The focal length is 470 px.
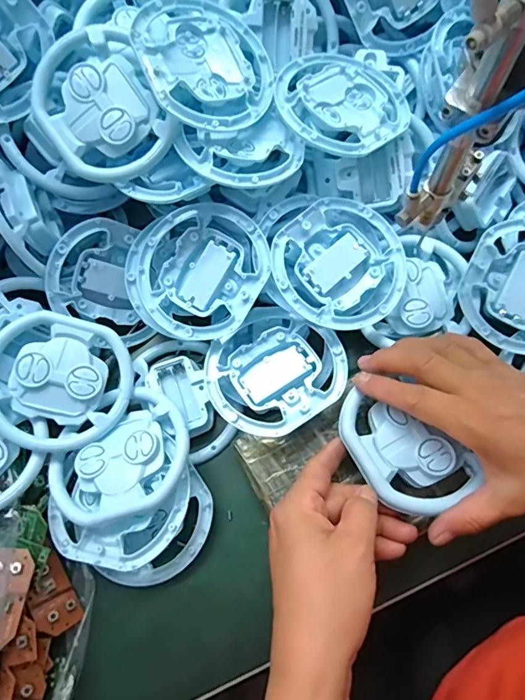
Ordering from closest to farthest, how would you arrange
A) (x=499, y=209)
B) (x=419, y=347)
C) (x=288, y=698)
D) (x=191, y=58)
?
(x=288, y=698) < (x=419, y=347) < (x=191, y=58) < (x=499, y=209)

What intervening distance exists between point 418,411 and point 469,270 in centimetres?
14.5

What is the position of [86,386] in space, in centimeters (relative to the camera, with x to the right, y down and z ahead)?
(-13.1, 2.7, 34.9)

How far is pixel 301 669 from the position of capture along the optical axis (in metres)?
0.226

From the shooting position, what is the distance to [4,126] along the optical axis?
1.125 feet

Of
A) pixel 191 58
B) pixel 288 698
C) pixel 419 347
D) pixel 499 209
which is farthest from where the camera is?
pixel 499 209

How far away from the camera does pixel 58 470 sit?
34.3 cm

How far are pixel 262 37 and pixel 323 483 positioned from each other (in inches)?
13.50

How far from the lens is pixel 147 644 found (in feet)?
1.060

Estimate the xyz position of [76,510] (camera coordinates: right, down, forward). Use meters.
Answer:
(-0.130, 0.112, 0.327)

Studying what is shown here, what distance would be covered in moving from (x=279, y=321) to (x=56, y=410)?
184 mm

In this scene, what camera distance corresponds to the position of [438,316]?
37.6cm

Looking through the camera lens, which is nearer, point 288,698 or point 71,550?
point 288,698

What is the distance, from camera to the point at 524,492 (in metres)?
0.269

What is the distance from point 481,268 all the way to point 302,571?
0.884ft

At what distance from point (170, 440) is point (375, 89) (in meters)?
0.319

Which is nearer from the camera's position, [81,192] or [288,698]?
[288,698]

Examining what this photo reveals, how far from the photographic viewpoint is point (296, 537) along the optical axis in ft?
0.853

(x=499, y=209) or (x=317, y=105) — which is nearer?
(x=317, y=105)

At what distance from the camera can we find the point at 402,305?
1.233 feet

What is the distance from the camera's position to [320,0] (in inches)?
14.99

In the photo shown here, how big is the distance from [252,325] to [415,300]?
0.436 ft

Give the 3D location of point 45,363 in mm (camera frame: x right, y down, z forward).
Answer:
(-160, 10, 345)
